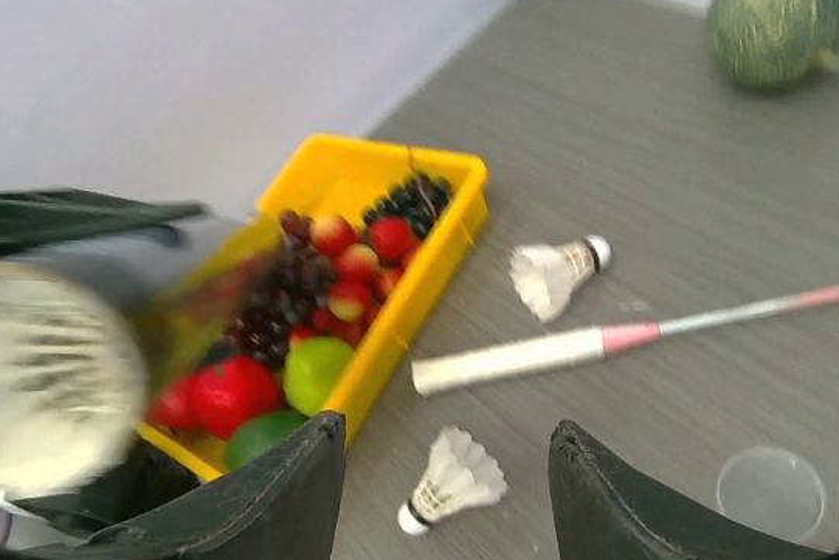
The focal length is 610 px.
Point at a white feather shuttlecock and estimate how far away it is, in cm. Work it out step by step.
Pixel: (464, 478)
Edge pixels: (422, 475), (484, 506)
Apparent size = sqrt((484 - 422)**2 + (506 - 475)**2) = 69 px
Actual size ~ 5.2 cm
Depth = focal length * actual size / apparent size = 610 * 5.2 / 69 = 46.0 cm
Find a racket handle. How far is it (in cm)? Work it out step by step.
Pixel: (565, 349)
Edge pixels: (412, 380), (602, 342)
Apparent size = sqrt((602 - 412)**2 + (380 - 342)**2) = 194 px
Actual size ~ 16.1 cm
Depth = focal length * actual size / apparent size = 610 * 16.1 / 194 = 50.6 cm
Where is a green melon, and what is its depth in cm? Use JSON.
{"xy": [771, 33], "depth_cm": 48.7}
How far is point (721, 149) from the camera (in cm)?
55.1
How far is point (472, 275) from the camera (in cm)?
58.6
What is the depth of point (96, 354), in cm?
16.4
